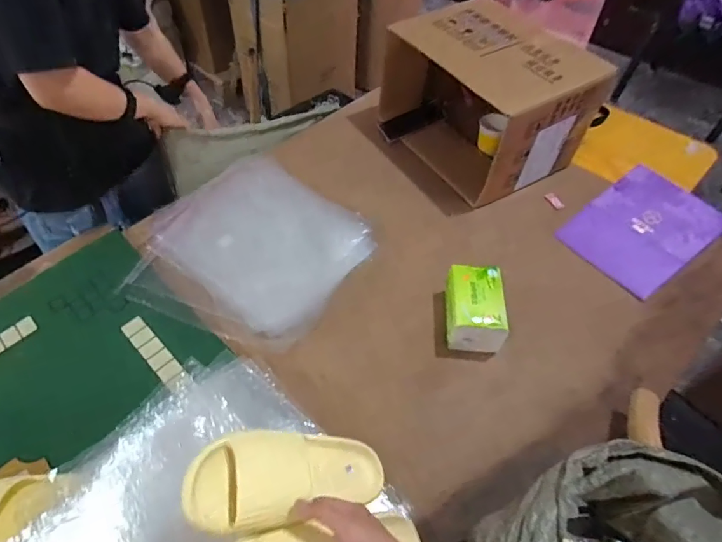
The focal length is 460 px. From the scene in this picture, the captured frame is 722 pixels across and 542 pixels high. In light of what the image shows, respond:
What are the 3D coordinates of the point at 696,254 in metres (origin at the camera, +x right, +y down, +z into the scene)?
(0.611, -0.029, 0.887)

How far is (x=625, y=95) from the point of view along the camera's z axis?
7.262 ft

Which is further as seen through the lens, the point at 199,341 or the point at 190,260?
the point at 190,260

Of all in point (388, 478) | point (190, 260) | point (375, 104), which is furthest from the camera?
point (375, 104)

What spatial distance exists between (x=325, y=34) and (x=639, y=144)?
1.231 meters

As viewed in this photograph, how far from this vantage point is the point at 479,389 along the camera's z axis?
0.757 metres

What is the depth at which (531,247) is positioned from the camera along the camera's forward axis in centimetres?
93.6

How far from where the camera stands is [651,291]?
0.873 metres

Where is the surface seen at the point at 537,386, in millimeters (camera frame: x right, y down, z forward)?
(285, 189, 762)

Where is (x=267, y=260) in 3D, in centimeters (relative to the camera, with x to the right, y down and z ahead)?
(-18.4, -1.9, 87.5)

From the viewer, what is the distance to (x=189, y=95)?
1086 mm

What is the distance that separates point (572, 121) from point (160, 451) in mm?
942

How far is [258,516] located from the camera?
1.433 feet

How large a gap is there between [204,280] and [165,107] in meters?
0.369

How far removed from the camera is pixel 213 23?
1.908m

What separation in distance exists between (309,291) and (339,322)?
10.4 cm

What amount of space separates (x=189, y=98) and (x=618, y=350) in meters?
1.055

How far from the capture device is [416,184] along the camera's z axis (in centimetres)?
105.0

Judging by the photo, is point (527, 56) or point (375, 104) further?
point (375, 104)

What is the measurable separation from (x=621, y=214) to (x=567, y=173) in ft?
0.454

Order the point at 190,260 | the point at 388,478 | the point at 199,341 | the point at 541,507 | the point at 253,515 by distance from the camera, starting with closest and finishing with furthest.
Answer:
1. the point at 253,515
2. the point at 541,507
3. the point at 388,478
4. the point at 199,341
5. the point at 190,260

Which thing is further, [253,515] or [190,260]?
[190,260]

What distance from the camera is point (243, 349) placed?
760 millimetres
